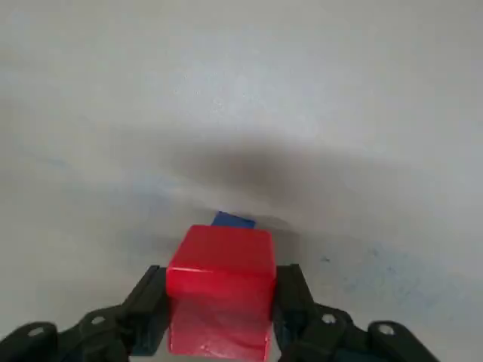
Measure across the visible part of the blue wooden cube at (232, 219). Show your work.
Physical span: about 3.2 cm
Endpoints: (213, 218), (255, 221)
Span in pixels = sqrt((255 - 213)^2 + (221 - 218)^2) = 42 px
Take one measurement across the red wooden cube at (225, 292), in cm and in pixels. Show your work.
Physical span: about 4.4 cm
Endpoints: (165, 286), (272, 297)
Span in pixels = sqrt((272 - 165)^2 + (297 - 286)^2) = 108 px
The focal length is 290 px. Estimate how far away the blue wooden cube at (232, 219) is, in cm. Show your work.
Distance from the camera = focal length * physical span / span in pixels = 290 * 3.2 / 42 = 22.1 cm
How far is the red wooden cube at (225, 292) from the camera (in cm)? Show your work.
Distance from the camera = focal length * physical span / span in pixels = 290 * 4.4 / 108 = 11.8 cm
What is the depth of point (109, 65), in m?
0.218
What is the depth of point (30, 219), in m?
0.241
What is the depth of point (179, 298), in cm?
12.0
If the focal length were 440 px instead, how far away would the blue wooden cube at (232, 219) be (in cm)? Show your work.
Distance from the camera = focal length * physical span / span in pixels = 440 * 3.2 / 42 = 33.5 cm
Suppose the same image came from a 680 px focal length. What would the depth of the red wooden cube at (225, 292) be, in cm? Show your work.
Distance from the camera = focal length * physical span / span in pixels = 680 * 4.4 / 108 = 27.7 cm
